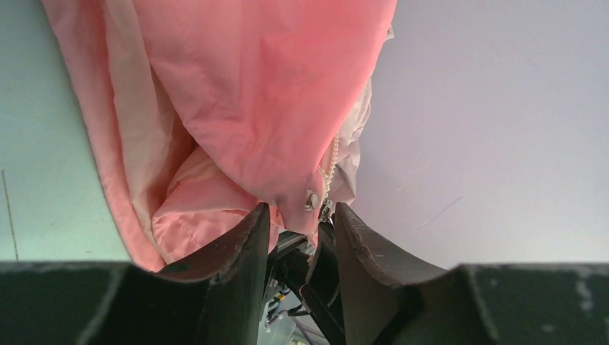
[request] Sideways adjustment for the snap at [310, 200] in centimeters?
[reply] 0.4 to the right
